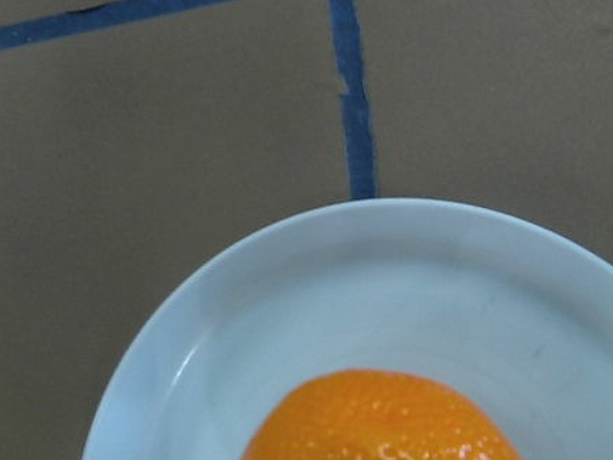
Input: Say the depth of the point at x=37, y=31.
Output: Around 251 mm.
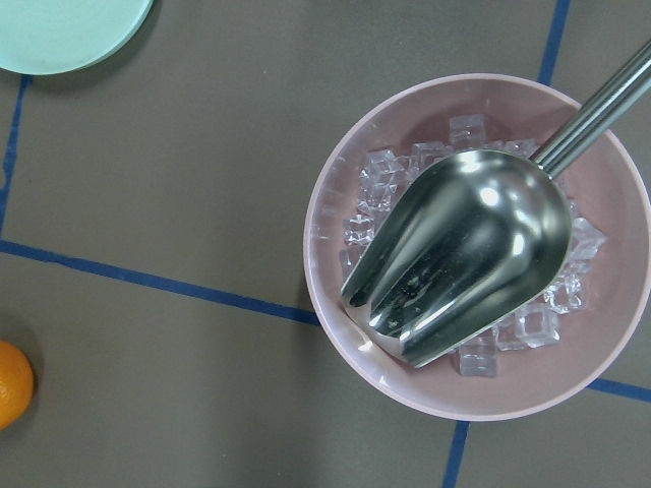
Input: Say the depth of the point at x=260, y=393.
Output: Around 377 mm.
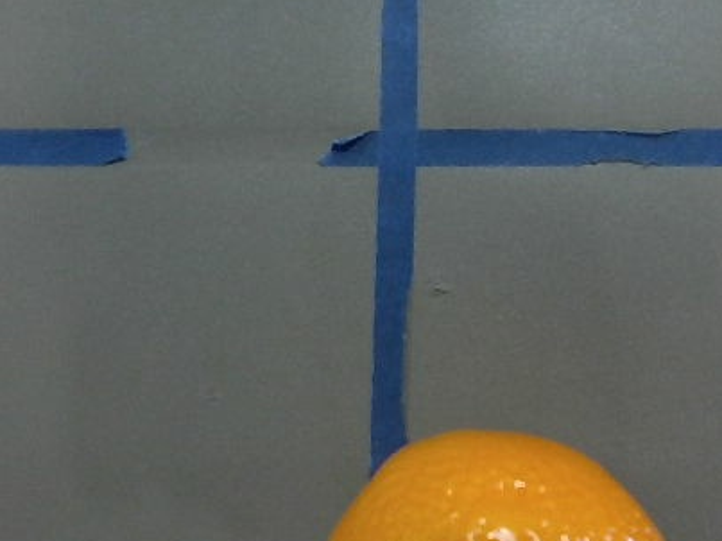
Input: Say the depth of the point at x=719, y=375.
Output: Around 203 mm.
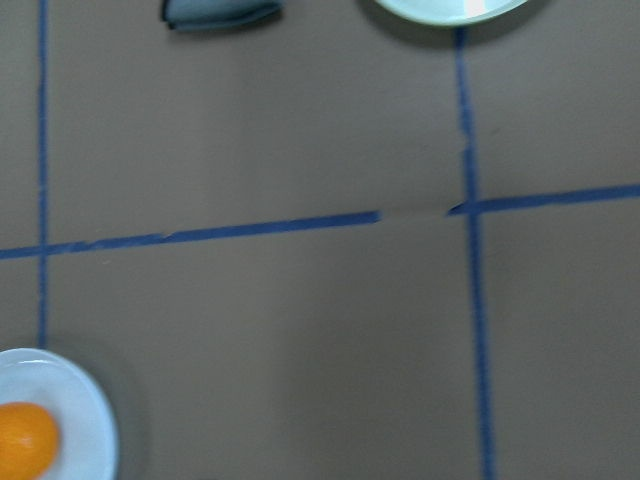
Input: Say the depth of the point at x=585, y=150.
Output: Around 350 mm.
